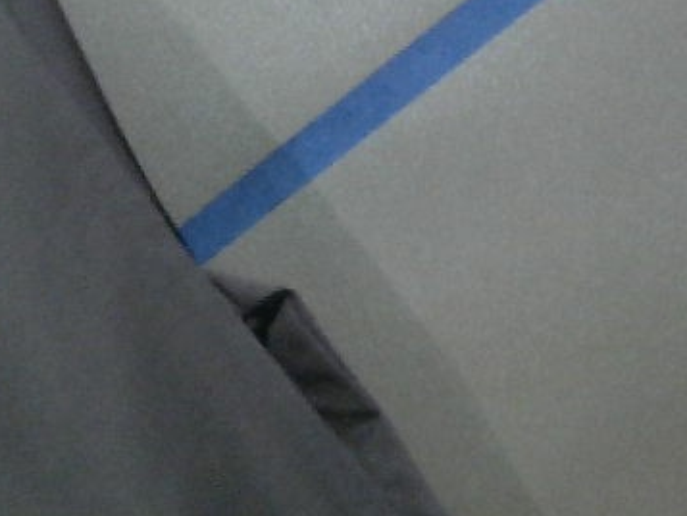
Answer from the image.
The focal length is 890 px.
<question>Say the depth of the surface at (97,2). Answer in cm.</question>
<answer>20.2 centimetres</answer>
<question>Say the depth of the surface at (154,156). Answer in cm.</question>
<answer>19.4 centimetres</answer>
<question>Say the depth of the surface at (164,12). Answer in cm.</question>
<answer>19.7 centimetres</answer>
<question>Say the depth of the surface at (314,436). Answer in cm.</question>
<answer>17.6 centimetres</answer>
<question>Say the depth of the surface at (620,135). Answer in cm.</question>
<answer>17.0 centimetres</answer>
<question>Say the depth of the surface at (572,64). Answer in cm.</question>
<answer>17.4 centimetres</answer>
